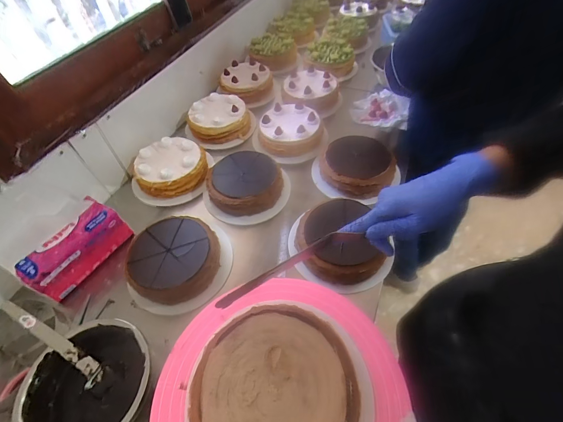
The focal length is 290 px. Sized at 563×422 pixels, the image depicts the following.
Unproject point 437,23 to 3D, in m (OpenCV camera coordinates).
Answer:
(0.311, -0.373, 0.580)

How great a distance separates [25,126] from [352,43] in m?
1.060

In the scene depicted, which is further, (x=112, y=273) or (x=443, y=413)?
(x=112, y=273)

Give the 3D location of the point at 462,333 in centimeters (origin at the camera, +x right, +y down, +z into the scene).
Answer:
(23.5, 16.0, 37.9)

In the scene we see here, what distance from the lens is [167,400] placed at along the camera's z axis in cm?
34.8

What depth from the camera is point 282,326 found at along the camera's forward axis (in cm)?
33.7

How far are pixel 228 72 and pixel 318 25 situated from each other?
0.629m

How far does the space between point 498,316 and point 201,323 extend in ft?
1.255

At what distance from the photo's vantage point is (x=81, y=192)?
2.223ft

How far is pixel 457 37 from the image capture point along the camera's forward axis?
60.5 centimetres

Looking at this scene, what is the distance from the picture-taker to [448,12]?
56.4 cm

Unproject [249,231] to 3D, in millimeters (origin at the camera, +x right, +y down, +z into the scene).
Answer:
(-72, 46, 652)

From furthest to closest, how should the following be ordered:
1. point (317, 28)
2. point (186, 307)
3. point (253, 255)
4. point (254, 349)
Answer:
point (317, 28) > point (253, 255) > point (186, 307) > point (254, 349)

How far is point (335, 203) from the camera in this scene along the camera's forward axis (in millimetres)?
608

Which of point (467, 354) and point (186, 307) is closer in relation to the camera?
point (467, 354)

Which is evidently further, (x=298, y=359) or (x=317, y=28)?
(x=317, y=28)

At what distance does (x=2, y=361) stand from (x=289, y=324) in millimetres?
511

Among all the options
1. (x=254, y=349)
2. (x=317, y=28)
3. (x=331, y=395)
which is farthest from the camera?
(x=317, y=28)

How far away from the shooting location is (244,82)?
0.927m

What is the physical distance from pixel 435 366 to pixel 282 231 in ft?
1.206

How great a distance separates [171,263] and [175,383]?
0.231 m

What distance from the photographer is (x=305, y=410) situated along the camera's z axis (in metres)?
0.286

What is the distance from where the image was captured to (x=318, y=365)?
0.312 meters
